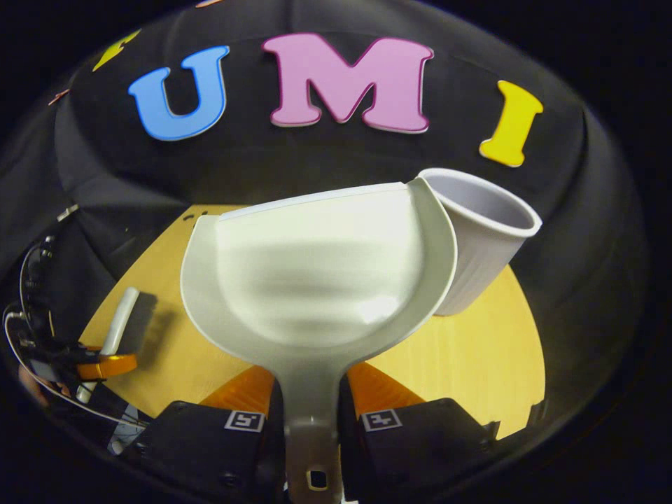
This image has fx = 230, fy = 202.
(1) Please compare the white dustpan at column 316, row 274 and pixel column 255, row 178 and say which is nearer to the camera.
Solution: the white dustpan at column 316, row 274
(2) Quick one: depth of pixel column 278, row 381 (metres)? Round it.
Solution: about 0.10 m
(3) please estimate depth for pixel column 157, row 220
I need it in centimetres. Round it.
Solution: about 51 cm
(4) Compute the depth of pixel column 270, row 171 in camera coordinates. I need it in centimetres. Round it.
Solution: about 40 cm
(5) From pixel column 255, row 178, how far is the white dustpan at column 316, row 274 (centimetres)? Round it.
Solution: about 35 cm
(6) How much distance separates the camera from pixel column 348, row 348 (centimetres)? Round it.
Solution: about 13 cm
